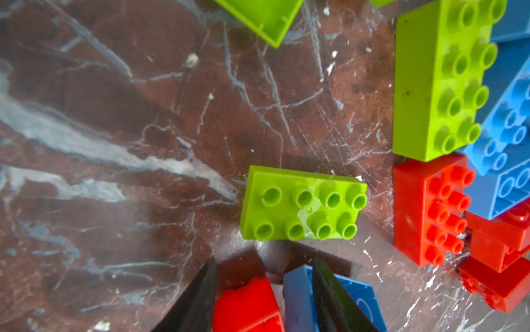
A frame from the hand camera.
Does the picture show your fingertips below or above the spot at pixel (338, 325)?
In the picture, the fingertips are above the spot at pixel (338, 325).

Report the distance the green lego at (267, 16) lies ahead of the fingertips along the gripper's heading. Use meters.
Roughly 0.012 m.

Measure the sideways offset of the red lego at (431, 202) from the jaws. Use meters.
It's 0.098 m right.

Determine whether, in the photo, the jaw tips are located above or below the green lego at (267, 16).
In the photo, the jaw tips are below the green lego at (267, 16).

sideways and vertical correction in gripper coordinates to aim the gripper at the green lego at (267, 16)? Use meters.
Go 0.001 m right and 0.101 m up.

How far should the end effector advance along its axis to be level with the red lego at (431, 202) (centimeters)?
Still 2.5 cm.

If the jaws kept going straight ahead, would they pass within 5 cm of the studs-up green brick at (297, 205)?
Yes.

